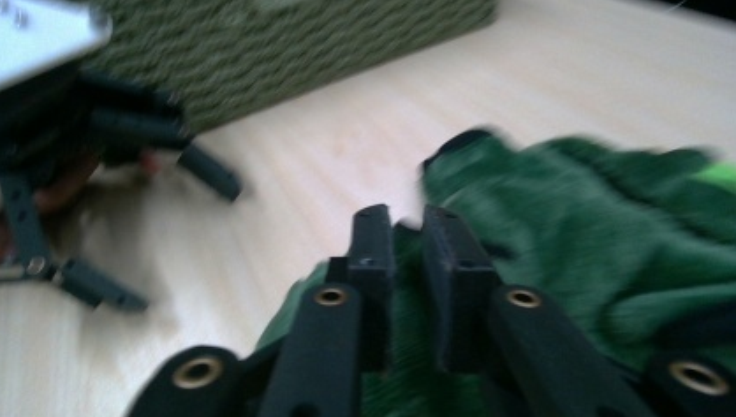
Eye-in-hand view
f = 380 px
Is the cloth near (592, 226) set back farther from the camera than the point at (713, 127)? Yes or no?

No

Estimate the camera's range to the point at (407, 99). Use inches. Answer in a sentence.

Along the camera's viewing axis, the point at (407, 99) is 12.1 inches out.

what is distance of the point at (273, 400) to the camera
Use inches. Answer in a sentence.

The range from the camera to the point at (273, 400) is 1.9 inches.

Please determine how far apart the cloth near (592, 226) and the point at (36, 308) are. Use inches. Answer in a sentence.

Taking depth into account, the cloth near (592, 226) and the point at (36, 308) are 11.0 inches apart.

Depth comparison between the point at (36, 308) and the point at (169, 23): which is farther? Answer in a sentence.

From the camera's viewpoint, the farther of the point at (36, 308) and the point at (169, 23) is the point at (169, 23).

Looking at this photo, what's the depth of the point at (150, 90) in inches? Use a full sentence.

The distance from the camera to the point at (150, 90) comes out to 8.7 inches.

